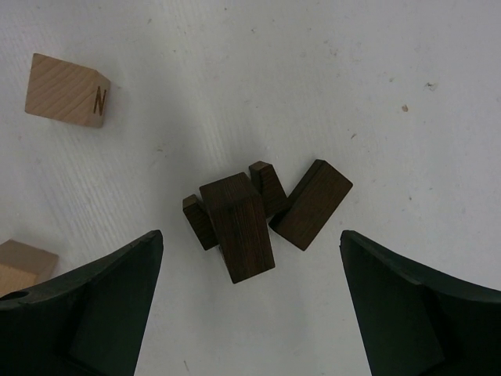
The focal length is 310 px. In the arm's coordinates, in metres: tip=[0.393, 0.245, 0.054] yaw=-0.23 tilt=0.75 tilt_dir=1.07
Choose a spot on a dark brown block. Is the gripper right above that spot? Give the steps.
Dark brown block: pixel (322, 188)
Where the gripper would land: (245, 219)
Error right in the picture ≈ 0.060 m
Error up in the picture ≈ 0.011 m
Picture right, in the arm's axes = (cos(yaw), sin(yaw)) = (cos(-0.23), sin(-0.23)) = (0.974, -0.228)
Picture up, in the arm's axes = (-sin(yaw), cos(yaw)) = (0.228, 0.974)
Move = error right × picture right + error up × picture up = 0.060 × (0.974, -0.228) + 0.011 × (0.228, 0.974) = (0.061, -0.003) m
New position = tip + move = (0.393, 0.245) + (0.061, -0.003) = (0.454, 0.242) m
Length of the move = √(0.061² + (-0.003)²) = 0.061 m
Lined up (within 0.02 m)? 0.061 ≥ 0.02, so no
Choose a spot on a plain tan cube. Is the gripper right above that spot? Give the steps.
Plain tan cube: pixel (66, 92)
Where the gripper would land: (245, 219)
Error right in the picture ≈ -0.088 m
Error up in the picture ≈ 0.067 m
Picture right, in the arm's axes = (cos(yaw), sin(yaw)) = (cos(-0.23), sin(-0.23)) = (0.974, -0.228)
Picture up, in the arm's axes = (-sin(yaw), cos(yaw)) = (0.228, 0.974)
Move = error right × picture right + error up × picture up = -0.088 × (0.974, -0.228) + 0.067 × (0.228, 0.974) = (-0.070, 0.085) m
New position = tip + move = (0.393, 0.245) + (-0.070, 0.085) = (0.323, 0.330) m
Length of the move = √((-0.070)² + 0.085²) = 0.110 m
Lined up (within 0.02 m)? 0.110 ≥ 0.02, so no
